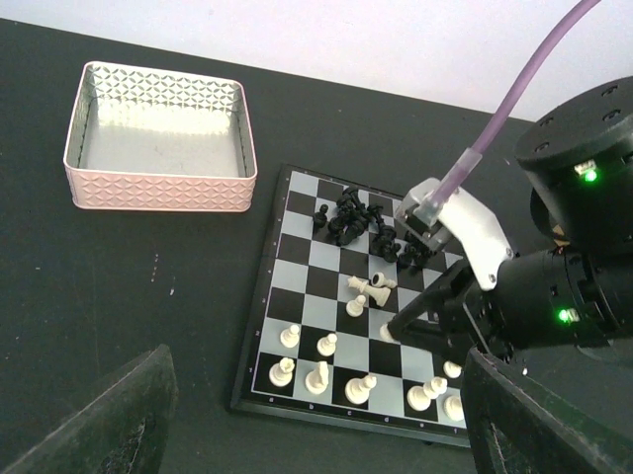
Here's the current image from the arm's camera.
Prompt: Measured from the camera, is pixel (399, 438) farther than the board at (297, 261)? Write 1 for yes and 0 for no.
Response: 0

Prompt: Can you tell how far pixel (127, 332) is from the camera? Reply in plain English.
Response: That's 30.9 cm.

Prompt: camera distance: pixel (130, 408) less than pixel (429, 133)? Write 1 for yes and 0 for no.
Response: 1

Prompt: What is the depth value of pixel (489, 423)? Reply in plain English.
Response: 8.0 cm from the camera.

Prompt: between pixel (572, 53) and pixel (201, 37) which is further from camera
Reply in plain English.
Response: Pixel (572, 53) lies farther out.

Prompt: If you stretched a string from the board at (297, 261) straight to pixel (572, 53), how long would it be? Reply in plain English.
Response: Best guess: 69.1 cm.

